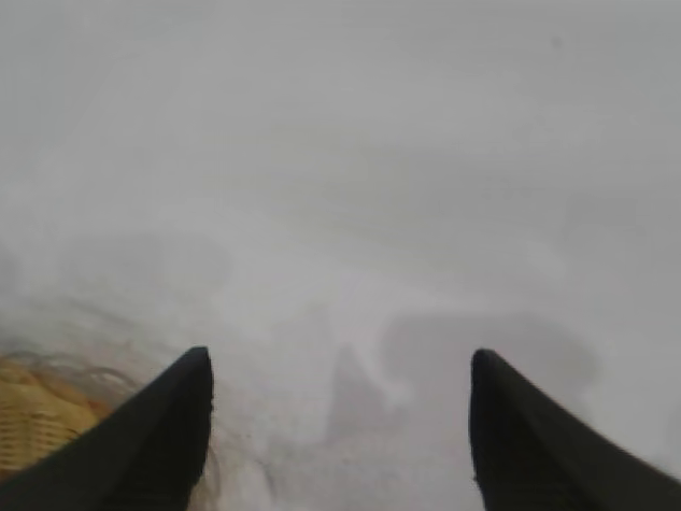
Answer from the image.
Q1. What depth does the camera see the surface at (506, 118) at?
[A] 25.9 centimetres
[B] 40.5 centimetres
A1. [A]

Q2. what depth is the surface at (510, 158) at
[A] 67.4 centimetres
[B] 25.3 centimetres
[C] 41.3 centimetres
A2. [B]

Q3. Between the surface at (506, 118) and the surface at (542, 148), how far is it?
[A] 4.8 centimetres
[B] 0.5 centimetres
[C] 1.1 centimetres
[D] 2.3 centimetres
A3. [D]

